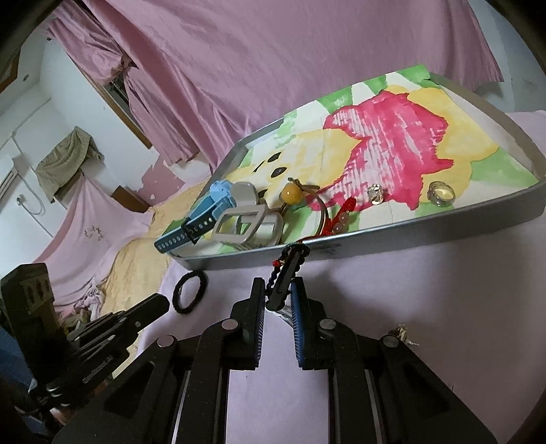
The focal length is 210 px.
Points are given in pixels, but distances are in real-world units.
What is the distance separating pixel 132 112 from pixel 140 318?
1.725 metres

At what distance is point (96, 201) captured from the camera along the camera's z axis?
1645 millimetres

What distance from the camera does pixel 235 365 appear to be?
0.218ft

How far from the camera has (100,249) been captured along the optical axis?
1.580m

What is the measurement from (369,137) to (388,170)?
0.072 m

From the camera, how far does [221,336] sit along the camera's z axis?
2.76 inches

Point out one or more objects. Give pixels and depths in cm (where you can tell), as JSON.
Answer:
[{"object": "amber bead", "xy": [292, 195], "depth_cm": 17.1}, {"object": "small metal trinket", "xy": [404, 333], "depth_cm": 8.0}, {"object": "dark beaded cord", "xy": [274, 274]}, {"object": "red cord", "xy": [345, 208]}]

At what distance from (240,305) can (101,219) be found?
2.416 meters

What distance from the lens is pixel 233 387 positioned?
0.113m

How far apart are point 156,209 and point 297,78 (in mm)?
1958

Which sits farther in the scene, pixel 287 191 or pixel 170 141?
pixel 170 141

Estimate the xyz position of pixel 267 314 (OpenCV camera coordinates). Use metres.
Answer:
(-0.005, 0.059, 0.139)

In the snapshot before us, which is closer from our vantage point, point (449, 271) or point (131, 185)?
point (449, 271)

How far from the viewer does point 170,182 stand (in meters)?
1.767

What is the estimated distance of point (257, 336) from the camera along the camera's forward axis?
7.5 centimetres

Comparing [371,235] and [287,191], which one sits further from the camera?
[287,191]

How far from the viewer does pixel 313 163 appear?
0.733 ft

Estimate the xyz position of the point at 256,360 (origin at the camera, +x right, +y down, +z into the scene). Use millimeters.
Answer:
(-7, 48, 67)
